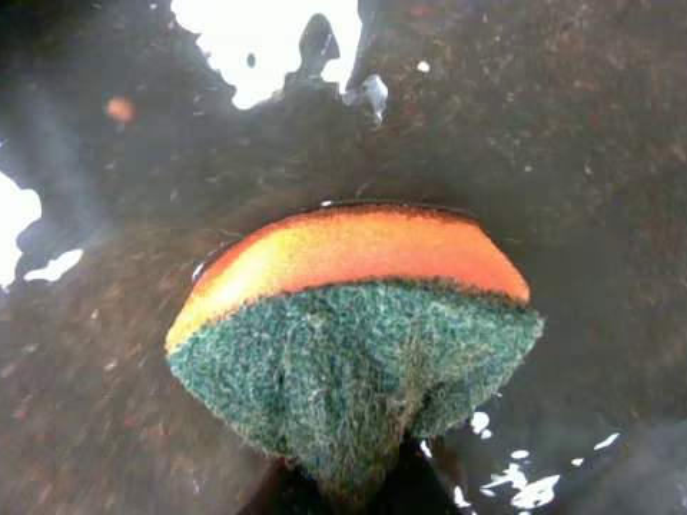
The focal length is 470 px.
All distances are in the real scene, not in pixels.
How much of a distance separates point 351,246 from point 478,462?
64 millimetres

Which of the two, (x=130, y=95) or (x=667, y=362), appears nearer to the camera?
(x=130, y=95)

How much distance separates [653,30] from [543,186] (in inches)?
1.36

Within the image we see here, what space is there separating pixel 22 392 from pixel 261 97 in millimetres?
76

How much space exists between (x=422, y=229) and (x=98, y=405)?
0.075m

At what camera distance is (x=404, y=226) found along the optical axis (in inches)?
3.23

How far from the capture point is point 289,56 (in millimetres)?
82

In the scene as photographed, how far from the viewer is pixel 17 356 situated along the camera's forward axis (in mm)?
93

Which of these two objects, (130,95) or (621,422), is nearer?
(130,95)

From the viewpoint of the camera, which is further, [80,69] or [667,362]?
[667,362]

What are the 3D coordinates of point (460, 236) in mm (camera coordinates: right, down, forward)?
(21, -4, 83)

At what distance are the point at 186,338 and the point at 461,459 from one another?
0.068 m

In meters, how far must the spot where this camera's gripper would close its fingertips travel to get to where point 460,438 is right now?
0.028

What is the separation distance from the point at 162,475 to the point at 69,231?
0.056 metres

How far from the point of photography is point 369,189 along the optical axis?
89mm

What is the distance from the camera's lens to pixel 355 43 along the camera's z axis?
8.2 centimetres

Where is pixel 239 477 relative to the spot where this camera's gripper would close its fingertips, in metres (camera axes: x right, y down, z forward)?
(-0.024, 0.015, 0.007)

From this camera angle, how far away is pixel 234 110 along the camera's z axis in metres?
0.084

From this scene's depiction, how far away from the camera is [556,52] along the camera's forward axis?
85 millimetres

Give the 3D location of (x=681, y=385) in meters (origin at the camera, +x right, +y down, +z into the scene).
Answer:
(0.079, 0.030, 0.105)

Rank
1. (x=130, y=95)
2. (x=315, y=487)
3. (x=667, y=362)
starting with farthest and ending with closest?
1. (x=667, y=362)
2. (x=130, y=95)
3. (x=315, y=487)

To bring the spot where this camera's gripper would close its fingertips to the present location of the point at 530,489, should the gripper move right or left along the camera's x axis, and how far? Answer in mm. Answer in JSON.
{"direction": "right", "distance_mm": 43}

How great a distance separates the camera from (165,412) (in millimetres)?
98

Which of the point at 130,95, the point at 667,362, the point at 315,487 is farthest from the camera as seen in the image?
the point at 667,362

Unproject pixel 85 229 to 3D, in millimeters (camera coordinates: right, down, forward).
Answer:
(-48, -5, 87)

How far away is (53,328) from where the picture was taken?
0.092 metres
